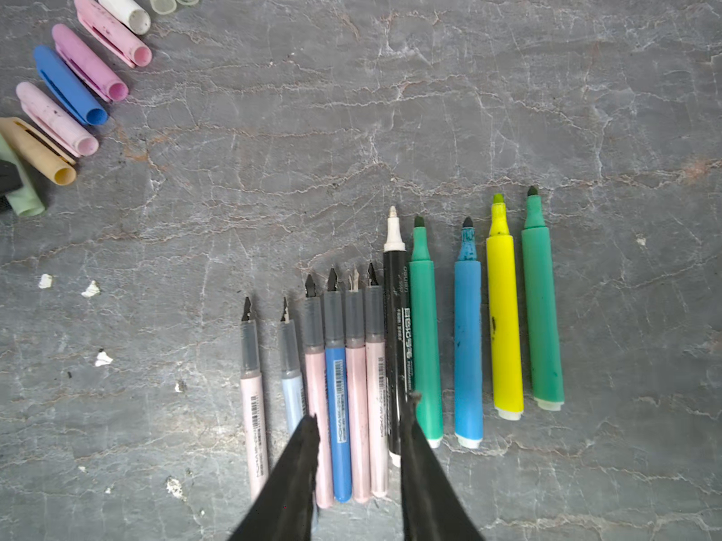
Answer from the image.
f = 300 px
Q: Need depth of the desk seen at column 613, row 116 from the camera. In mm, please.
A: 201 mm
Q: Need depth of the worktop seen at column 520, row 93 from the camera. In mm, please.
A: 202 mm
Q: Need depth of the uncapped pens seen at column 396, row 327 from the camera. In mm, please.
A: 175 mm
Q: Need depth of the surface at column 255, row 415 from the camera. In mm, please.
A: 181 mm
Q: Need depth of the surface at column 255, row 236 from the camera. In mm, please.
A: 192 mm
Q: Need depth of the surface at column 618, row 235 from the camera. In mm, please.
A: 195 mm
